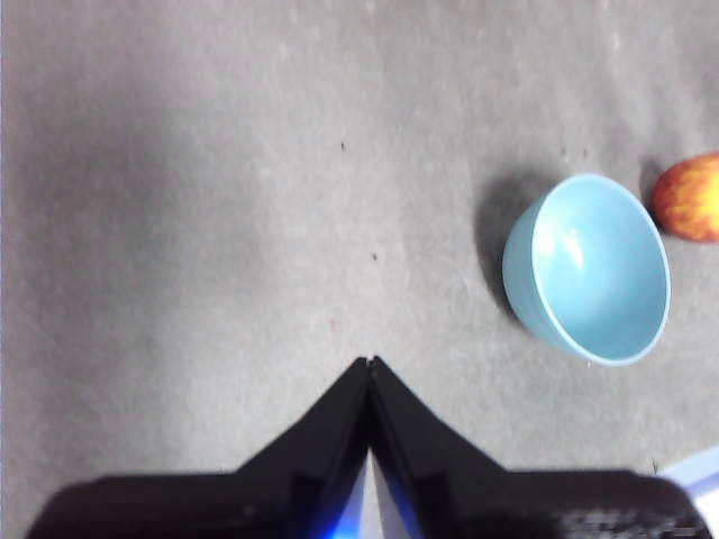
1. To tow the apple further from the centre of the photo, which side of it should the rope be tied to, right or left?
right
2. Which side of the image centre has room free of the blue bowl at pixel <585, 268>, left or right?
left
